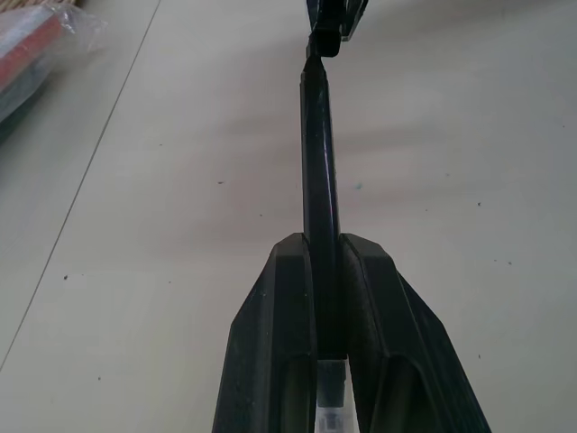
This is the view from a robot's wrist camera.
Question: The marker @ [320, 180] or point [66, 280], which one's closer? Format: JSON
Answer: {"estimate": "marker @ [320, 180]"}

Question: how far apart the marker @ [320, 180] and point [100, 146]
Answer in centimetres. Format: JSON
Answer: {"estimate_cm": 25.6}

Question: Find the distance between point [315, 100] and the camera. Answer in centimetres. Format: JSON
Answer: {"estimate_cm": 11.0}

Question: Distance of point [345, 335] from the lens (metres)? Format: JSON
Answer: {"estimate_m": 0.081}

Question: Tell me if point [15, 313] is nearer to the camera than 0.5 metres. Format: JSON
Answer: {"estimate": true}

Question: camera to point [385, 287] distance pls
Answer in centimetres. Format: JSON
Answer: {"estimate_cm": 6.9}

